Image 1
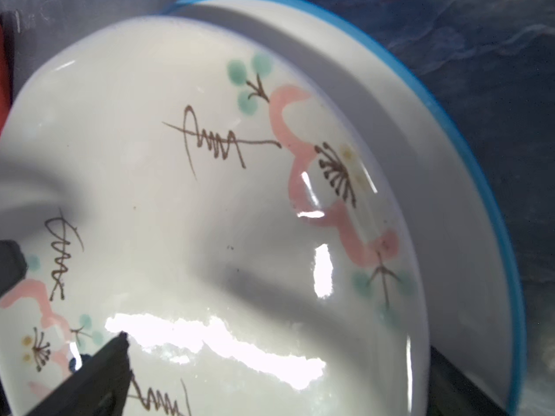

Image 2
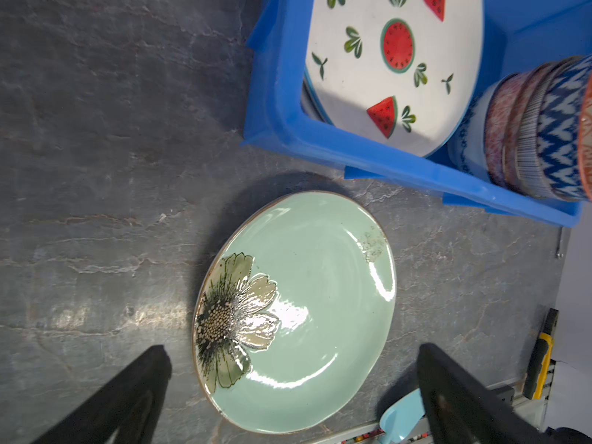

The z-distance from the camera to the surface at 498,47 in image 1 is nine centimetres.
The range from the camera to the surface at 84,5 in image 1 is nineteen centimetres.
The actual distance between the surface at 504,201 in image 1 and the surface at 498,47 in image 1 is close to five centimetres.
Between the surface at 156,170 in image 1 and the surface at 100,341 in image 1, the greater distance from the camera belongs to the surface at 100,341 in image 1.
